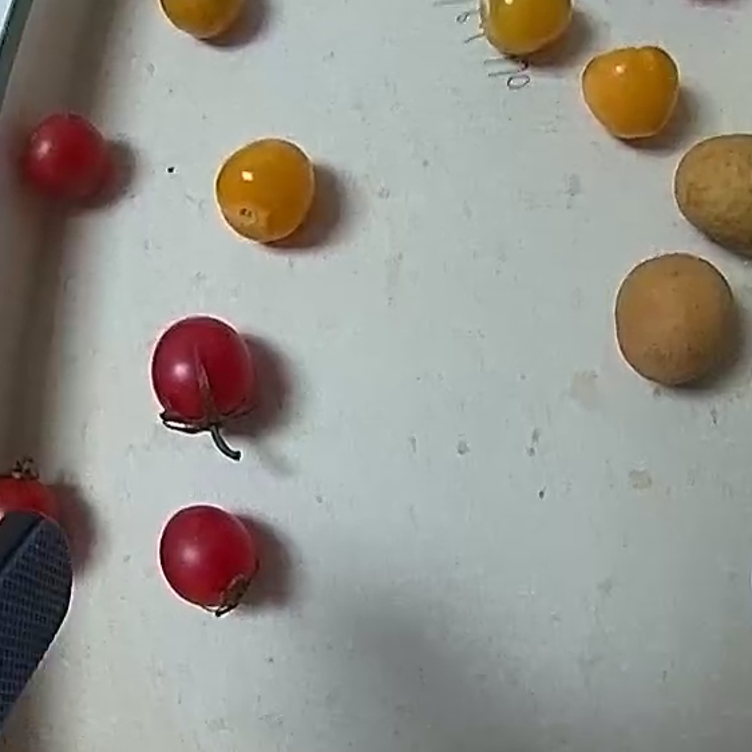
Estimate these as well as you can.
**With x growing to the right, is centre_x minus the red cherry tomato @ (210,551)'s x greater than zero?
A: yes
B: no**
A

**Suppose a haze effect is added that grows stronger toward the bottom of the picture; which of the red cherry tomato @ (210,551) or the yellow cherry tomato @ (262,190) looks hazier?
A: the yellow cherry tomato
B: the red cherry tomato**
B

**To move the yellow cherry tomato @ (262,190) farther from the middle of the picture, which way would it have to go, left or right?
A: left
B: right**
A

